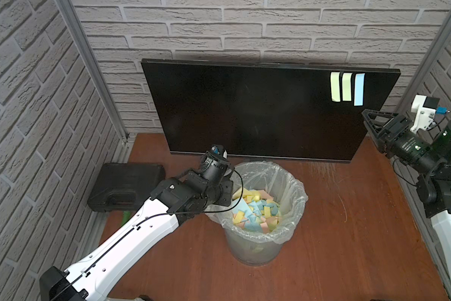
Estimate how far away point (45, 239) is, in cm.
77.2
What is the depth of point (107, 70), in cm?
101.3
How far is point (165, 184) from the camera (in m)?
0.52
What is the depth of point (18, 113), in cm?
66.7
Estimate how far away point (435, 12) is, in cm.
85.7
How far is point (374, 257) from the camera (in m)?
0.90
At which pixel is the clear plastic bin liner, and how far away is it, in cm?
(266, 206), 90.1 cm
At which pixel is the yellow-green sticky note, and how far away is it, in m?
(346, 78), 0.651 m
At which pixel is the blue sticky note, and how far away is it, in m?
(359, 77), 0.647 m
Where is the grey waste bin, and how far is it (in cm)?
(255, 251), 77.1 cm
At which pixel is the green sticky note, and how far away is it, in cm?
(334, 76), 64.7 cm
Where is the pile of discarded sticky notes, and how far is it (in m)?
(255, 209), 0.855 m
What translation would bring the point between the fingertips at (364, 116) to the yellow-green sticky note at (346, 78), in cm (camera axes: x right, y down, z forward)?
-4.0, -9.1, 0.4
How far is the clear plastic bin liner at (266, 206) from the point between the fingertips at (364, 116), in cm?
41.2
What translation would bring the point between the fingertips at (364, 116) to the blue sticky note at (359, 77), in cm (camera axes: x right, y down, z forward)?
-1.1, -9.2, 0.0
